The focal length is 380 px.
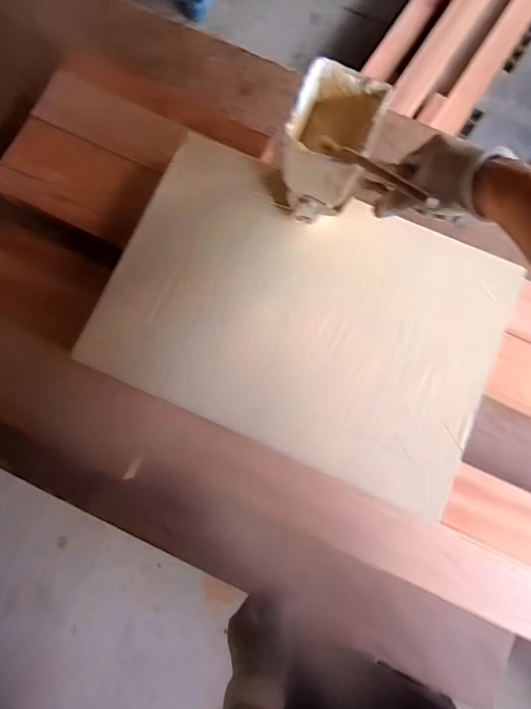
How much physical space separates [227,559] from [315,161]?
1.794 ft

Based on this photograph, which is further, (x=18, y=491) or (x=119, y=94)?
(x=18, y=491)

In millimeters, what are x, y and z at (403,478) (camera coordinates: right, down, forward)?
(181, 162, 490)

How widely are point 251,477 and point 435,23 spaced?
159.9 centimetres

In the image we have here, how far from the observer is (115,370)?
1.674 ft

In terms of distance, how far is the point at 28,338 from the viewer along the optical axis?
2.016ft

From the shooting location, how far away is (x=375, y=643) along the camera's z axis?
521 millimetres

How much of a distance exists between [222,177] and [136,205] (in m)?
0.171

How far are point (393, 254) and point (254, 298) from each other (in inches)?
8.25

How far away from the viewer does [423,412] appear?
20.12 inches

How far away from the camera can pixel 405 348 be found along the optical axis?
52.8cm

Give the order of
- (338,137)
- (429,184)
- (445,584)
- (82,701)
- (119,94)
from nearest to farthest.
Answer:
(429,184) → (338,137) → (445,584) → (119,94) → (82,701)

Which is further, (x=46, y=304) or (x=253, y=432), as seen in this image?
(x=46, y=304)

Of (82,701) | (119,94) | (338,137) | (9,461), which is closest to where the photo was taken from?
(338,137)

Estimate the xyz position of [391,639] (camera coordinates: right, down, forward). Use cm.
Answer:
(18.0, 40.5, 52.7)

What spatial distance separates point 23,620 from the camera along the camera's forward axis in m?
1.191

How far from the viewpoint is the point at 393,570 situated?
539 mm

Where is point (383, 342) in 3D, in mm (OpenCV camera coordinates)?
(166, -17, 528)

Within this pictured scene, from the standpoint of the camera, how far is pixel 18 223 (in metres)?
0.625

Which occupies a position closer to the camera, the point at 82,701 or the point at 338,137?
the point at 338,137

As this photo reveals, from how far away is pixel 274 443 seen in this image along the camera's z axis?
515mm

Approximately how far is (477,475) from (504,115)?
138.3cm

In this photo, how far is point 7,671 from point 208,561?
113.6 centimetres
